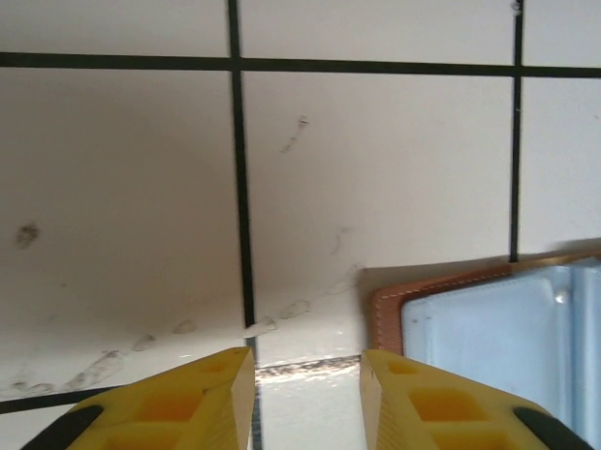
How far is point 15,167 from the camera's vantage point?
10.8 centimetres

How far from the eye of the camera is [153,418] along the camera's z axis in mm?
69

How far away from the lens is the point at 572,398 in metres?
0.147

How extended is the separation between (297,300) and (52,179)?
0.082 meters

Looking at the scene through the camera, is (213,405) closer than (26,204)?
Yes

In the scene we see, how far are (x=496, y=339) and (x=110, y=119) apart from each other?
0.152m

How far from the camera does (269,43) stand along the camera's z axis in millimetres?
119

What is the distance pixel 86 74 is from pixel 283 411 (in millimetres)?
123

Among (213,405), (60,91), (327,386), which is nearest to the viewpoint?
(213,405)

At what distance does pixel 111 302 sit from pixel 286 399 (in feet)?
0.216

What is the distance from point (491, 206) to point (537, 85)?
4.7cm

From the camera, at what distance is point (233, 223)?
0.122m

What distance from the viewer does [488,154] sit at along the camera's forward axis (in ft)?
0.450

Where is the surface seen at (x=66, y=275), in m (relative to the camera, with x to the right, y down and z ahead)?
(-0.070, 0.015, 0.114)

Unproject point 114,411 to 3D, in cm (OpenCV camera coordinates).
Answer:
(-3.0, 3.1, 6.2)

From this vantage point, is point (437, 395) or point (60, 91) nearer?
point (437, 395)

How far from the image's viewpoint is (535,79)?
0.138 metres

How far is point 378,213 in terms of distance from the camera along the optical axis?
131 mm

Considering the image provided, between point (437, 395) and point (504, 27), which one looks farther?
point (504, 27)

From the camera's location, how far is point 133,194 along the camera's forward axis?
115 mm

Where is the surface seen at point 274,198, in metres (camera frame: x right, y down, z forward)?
(-0.008, -0.008, 0.124)

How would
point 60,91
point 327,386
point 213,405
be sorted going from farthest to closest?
point 327,386 → point 60,91 → point 213,405
